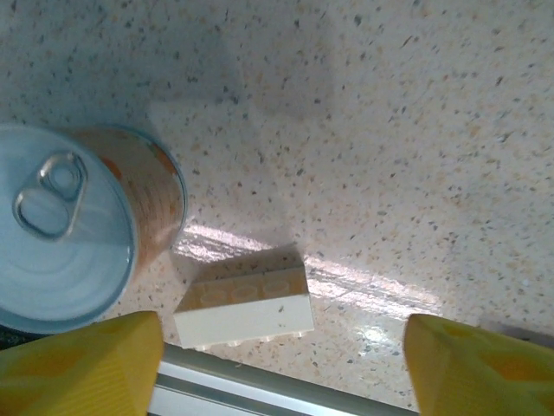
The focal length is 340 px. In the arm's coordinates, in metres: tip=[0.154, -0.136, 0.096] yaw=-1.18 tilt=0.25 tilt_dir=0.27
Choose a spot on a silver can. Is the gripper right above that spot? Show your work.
Silver can: pixel (78, 229)
Going straight down, the gripper lands at: (277, 235)
Gap right in the picture ≈ -0.070 m
Gap up in the picture ≈ 0.021 m
Picture right, in the arm's axes = (cos(yaw), sin(yaw)) = (cos(-1.18), sin(-1.18)) = (0.381, -0.925)
Picture up, in the arm's axes = (-sin(yaw), cos(yaw)) = (0.925, 0.381)
Move = gap right × picture right + gap up × picture up = -0.070 × (0.381, -0.925) + 0.021 × (0.925, 0.381) = (-0.007, 0.073) m
Target = tip + move = (0.154, -0.136) + (-0.007, 0.073) = (0.147, -0.063) m
Length of the move = √((-0.007)² + 0.073²) = 0.073 m
Lined up (within 0.02 m)? 0.073 ≥ 0.02, so no
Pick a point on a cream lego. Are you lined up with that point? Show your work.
Cream lego: pixel (245, 310)
Going straight down, the gripper lands at: (277, 235)
Gap right in the picture ≈ -0.016 m
Gap up in the picture ≈ -0.026 m
Picture right, in the arm's axes = (cos(yaw), sin(yaw)) = (cos(-1.18), sin(-1.18)) = (0.381, -0.925)
Picture up, in the arm's axes = (-sin(yaw), cos(yaw)) = (0.925, 0.381)
Move = gap right × picture right + gap up × picture up = -0.016 × (0.381, -0.925) + (-0.026) × (0.925, 0.381) = (-0.030, 0.005) m
Target = tip + move = (0.154, -0.136) + (-0.030, 0.005) = (0.124, -0.131) m
Length of the move = √((-0.030)² + 0.005²) = 0.030 m
Lined up (within 0.02 m)? 0.030 ≥ 0.02, so no
